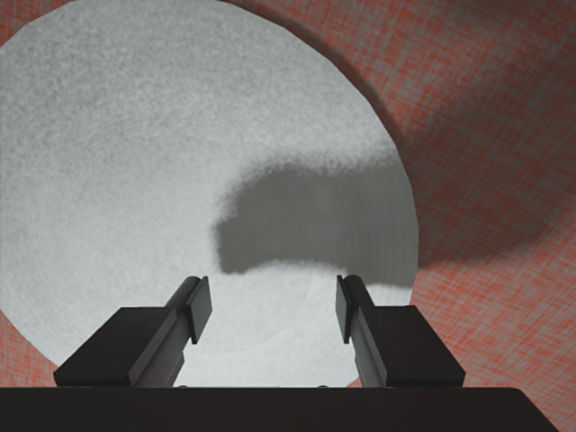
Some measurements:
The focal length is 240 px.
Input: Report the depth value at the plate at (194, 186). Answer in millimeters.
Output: roughly 128 millimetres
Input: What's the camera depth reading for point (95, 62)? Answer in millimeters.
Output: roughly 104 millimetres
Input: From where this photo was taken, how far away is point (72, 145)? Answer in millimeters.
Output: roughly 121 millimetres
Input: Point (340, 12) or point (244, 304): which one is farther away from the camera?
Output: point (244, 304)
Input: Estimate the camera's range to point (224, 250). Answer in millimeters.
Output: roughly 140 millimetres
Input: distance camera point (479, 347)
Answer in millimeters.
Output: roughly 157 millimetres
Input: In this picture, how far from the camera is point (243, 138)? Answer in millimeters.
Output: roughly 117 millimetres
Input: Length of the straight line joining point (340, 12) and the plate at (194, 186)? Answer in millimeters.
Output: roughly 105 millimetres
